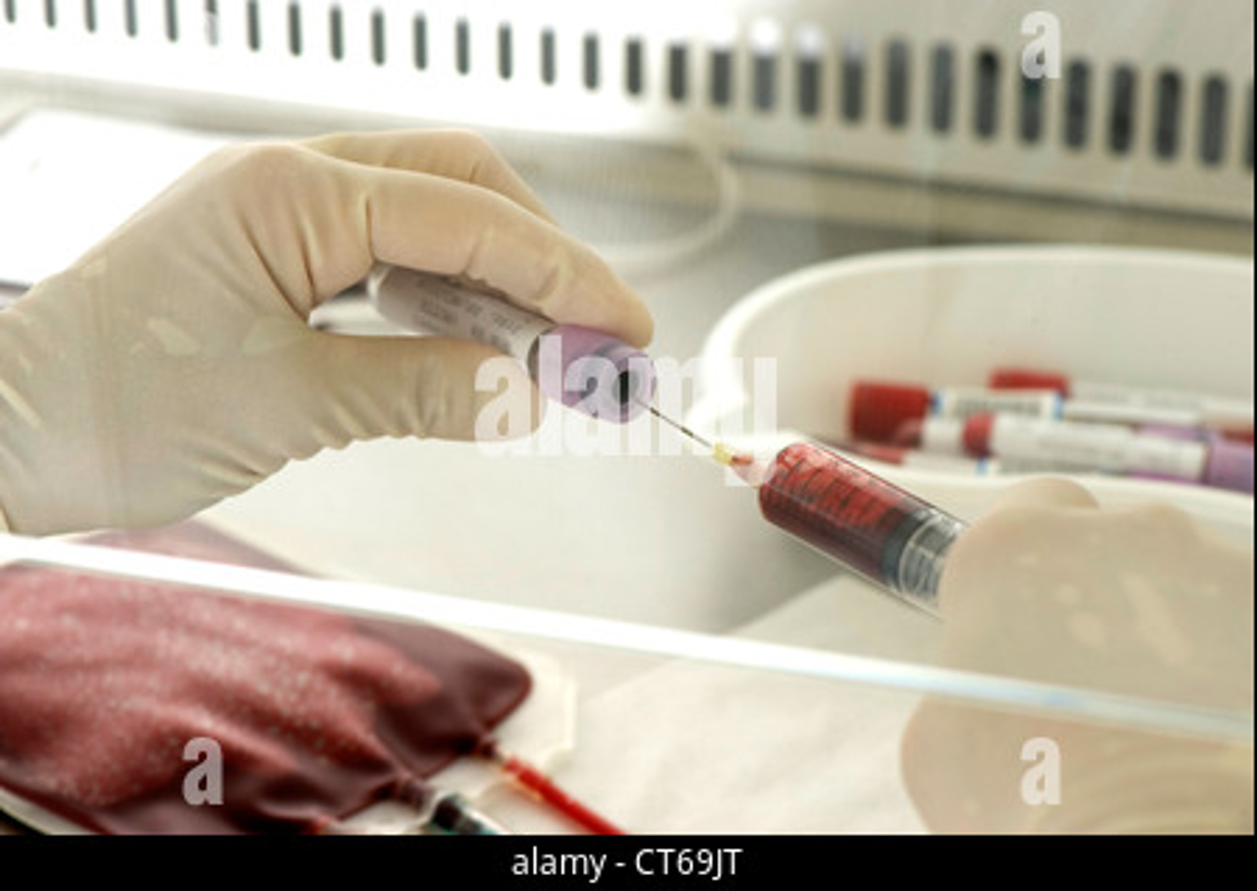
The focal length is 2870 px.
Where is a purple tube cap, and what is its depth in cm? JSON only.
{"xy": [593, 372], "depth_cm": 63.5}
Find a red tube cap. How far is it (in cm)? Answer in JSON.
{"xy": [886, 409], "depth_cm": 80.0}
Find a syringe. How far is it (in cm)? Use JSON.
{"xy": [850, 515], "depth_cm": 61.0}
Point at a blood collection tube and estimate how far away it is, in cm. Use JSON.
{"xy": [523, 339], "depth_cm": 63.2}
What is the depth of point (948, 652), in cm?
59.6
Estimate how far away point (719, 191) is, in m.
0.81
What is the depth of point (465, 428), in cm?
65.3
